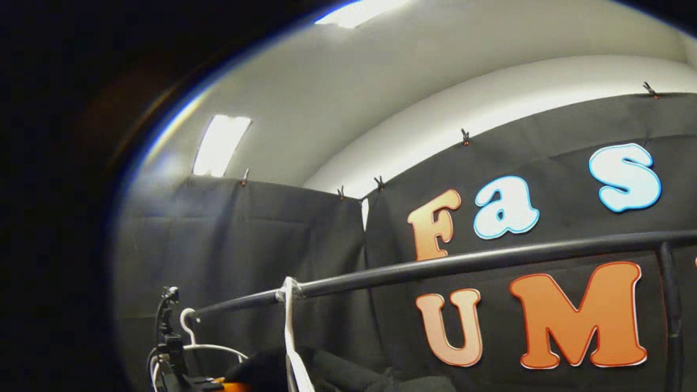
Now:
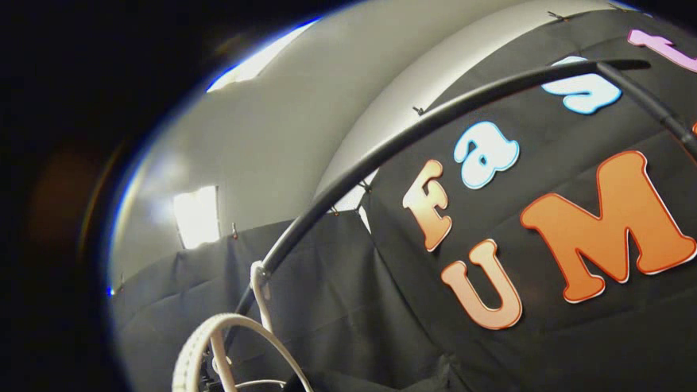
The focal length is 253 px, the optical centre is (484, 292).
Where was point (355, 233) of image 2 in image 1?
[351, 224]
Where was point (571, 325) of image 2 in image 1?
[518, 383]
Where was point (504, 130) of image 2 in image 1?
[533, 194]
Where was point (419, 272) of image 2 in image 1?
[396, 287]
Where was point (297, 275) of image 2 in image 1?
[284, 244]
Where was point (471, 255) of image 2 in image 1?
[453, 296]
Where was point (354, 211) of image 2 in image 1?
[358, 201]
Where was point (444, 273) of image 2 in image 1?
[420, 298]
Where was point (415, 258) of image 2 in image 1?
[397, 273]
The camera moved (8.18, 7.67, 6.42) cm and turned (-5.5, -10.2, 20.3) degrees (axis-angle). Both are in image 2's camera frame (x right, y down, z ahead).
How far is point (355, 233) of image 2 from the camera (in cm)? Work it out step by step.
Same point in image 1: (351, 224)
Lens distortion: too large to triangulate
Estimated depth ≈ 126.3 cm
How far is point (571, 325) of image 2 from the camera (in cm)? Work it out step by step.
Same point in image 1: (518, 383)
Lens distortion: too large to triangulate
Estimated depth ≈ 67.2 cm
